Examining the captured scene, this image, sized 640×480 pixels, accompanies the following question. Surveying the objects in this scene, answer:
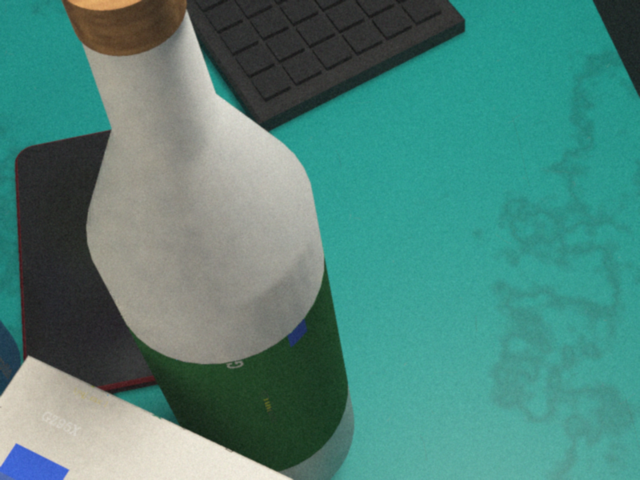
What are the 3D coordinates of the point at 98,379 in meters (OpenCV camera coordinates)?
(-0.105, 0.067, 0.555)

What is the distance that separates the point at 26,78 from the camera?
667mm

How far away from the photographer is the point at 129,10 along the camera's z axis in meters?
0.28

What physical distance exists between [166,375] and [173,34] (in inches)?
6.33

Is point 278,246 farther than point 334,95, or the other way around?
point 334,95

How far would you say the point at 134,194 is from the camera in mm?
342

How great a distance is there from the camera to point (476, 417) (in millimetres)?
535

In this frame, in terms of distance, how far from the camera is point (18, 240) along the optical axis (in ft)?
1.97

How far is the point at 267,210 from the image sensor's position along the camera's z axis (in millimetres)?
358

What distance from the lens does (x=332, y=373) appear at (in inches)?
18.06

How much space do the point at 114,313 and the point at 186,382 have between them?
0.17m

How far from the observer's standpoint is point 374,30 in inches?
25.12

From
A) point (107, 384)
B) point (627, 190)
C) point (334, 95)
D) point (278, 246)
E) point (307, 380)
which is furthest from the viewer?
point (334, 95)

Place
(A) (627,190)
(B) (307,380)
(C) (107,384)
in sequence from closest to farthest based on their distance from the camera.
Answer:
1. (B) (307,380)
2. (C) (107,384)
3. (A) (627,190)

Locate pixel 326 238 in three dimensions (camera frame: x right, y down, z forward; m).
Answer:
(0.003, -0.001, 0.593)

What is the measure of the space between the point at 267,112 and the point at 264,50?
0.04m

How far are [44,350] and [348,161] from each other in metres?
0.18

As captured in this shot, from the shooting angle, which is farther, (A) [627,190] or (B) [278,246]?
(A) [627,190]

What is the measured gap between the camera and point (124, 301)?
0.37 metres

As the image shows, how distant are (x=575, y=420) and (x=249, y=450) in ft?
0.52

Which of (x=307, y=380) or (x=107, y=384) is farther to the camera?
(x=107, y=384)

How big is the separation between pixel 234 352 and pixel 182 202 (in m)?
0.07

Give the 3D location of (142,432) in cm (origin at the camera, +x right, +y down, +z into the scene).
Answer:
(-5.9, 6.4, 38.8)
